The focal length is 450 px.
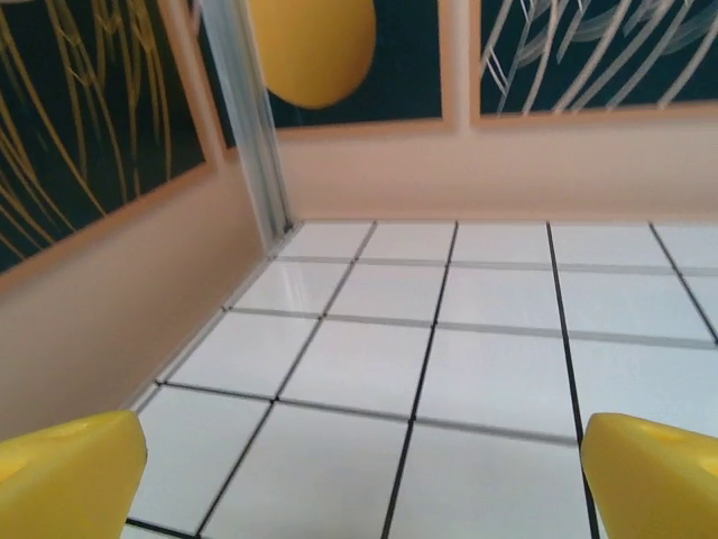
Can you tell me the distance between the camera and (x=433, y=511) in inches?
9.14

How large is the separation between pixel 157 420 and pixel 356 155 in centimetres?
38.3

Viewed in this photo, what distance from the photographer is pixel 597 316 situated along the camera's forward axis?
34.9 cm

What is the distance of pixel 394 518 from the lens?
23.2 centimetres

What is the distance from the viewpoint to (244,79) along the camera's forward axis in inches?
21.03

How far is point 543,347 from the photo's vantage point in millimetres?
327

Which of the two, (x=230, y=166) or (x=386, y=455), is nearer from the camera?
(x=386, y=455)

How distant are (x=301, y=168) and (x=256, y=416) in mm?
375

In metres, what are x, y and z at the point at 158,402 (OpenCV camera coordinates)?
(-0.149, 0.098, 0.331)

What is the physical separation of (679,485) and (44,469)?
95 mm

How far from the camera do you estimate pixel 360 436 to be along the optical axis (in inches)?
11.04

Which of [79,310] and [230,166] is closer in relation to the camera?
[79,310]

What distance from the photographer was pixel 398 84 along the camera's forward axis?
0.506 meters

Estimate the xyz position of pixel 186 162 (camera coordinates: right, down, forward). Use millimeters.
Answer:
(-183, -118, 475)

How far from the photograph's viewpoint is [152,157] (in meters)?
0.429

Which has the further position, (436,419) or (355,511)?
(436,419)

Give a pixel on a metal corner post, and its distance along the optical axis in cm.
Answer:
(252, 125), 55.9 cm

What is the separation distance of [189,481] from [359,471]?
10.5 centimetres
